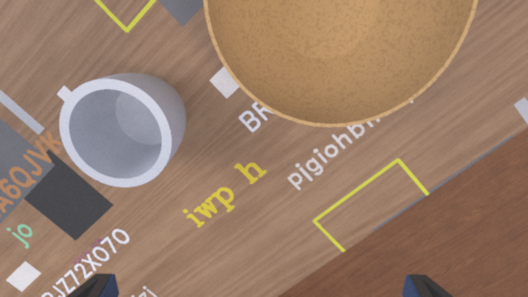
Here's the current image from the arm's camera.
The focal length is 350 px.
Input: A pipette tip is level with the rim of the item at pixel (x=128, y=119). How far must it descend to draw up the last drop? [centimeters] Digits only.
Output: 3.5
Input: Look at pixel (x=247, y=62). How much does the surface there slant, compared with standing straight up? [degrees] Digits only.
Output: 22
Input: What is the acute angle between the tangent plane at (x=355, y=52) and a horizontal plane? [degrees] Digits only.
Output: 41
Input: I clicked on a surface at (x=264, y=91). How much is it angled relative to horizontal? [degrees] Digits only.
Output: 79
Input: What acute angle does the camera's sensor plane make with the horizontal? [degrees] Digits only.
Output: 21
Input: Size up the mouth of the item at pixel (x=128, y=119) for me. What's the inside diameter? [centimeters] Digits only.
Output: 3.9
